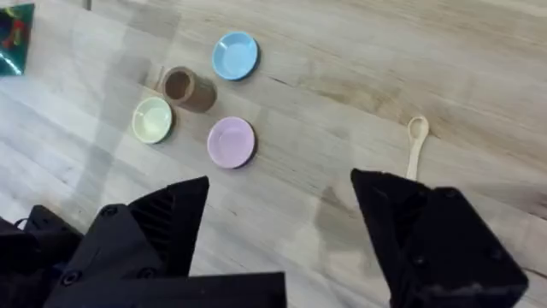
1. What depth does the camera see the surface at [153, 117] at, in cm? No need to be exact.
54 cm
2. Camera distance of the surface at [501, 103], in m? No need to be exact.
0.38 m
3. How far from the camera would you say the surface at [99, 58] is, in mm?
599 mm
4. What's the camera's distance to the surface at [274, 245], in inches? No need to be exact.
18 in
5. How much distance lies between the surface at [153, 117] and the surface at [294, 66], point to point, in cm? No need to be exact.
26 cm
